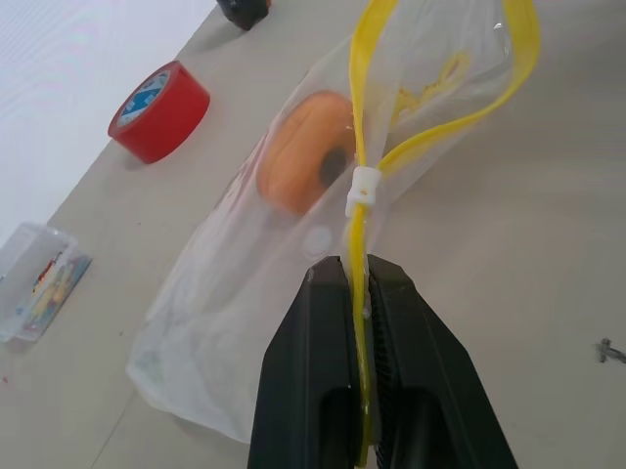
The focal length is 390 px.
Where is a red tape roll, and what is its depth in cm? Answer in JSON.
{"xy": [168, 105], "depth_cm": 37.9}
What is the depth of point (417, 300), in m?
0.073
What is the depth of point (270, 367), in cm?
6.4
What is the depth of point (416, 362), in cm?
6.1
